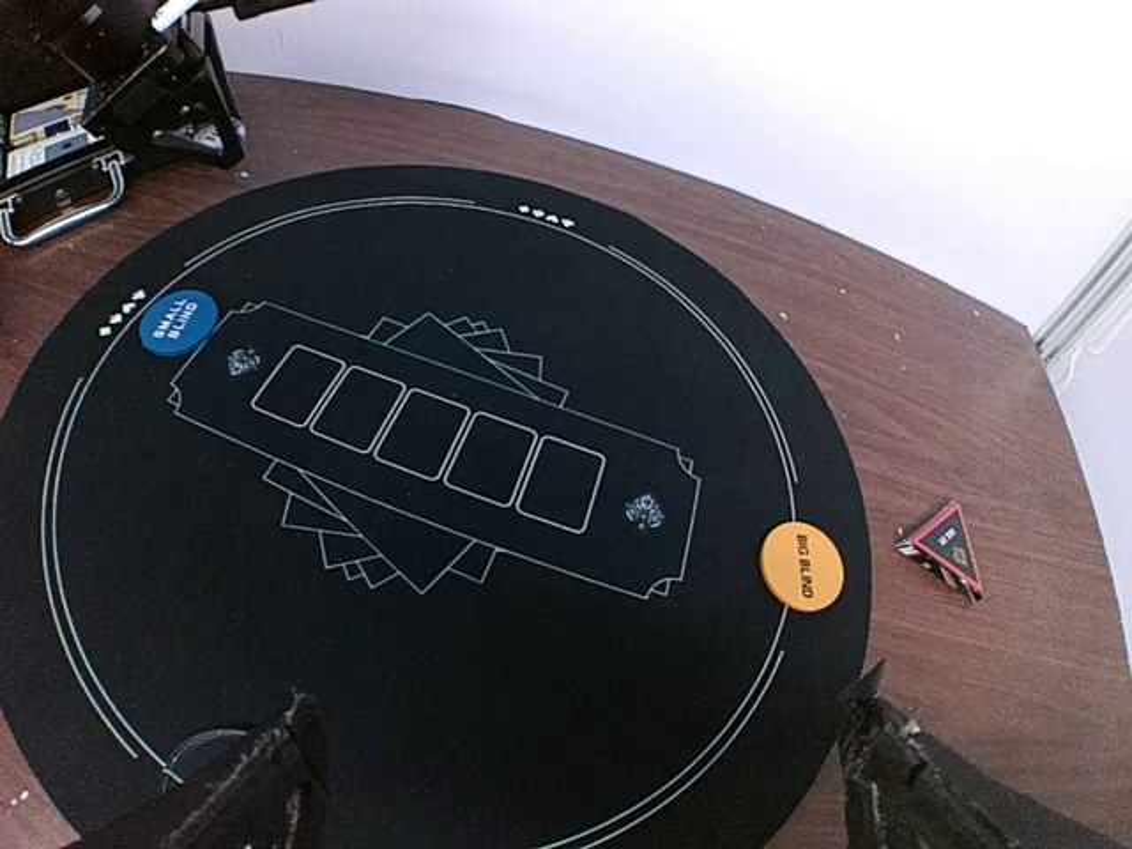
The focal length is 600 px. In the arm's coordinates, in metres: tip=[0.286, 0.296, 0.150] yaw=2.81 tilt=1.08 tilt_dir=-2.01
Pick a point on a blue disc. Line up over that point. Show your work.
Blue disc: pixel (179, 319)
Going straight down, the gripper lands at: (513, 782)
Gap right in the image ≈ -0.203 m
Gap up in the image ≈ 0.207 m
Image right, in the arm's axes = (cos(yaw), sin(yaw)) = (cos(2.81), sin(2.81)) = (-0.946, 0.326)
Image up, in the arm's axes = (-sin(yaw), cos(yaw)) = (-0.326, -0.946)
Move = gap right · image right + gap up · image up = -0.203 · (-0.946, 0.326) + 0.207 · (-0.326, -0.946) = (0.125, -0.262) m
New position = tip + move = (0.286, 0.296) + (0.125, -0.262) = (0.411, 0.034) m
Distance to move = √(0.125² + (-0.262)²) = 0.290 m
Lined up already (within 0.02 m)? 0.290 ≥ 0.02, so no
